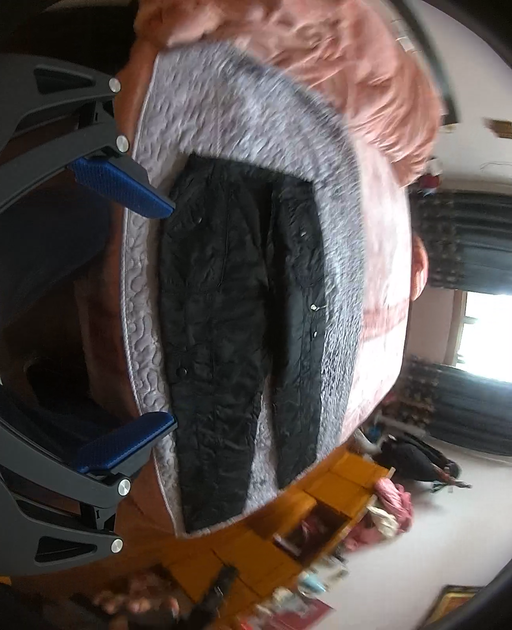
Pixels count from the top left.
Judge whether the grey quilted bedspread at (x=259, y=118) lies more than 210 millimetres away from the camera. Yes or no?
yes
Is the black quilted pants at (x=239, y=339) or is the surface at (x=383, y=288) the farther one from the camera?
the surface at (x=383, y=288)
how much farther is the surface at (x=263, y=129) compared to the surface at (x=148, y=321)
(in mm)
69 millimetres
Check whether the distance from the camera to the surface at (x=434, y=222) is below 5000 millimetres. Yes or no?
yes
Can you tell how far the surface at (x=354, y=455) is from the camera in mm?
2166 millimetres
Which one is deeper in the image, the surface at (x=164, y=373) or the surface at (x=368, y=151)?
the surface at (x=368, y=151)
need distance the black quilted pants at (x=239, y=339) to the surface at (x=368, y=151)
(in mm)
1046 millimetres
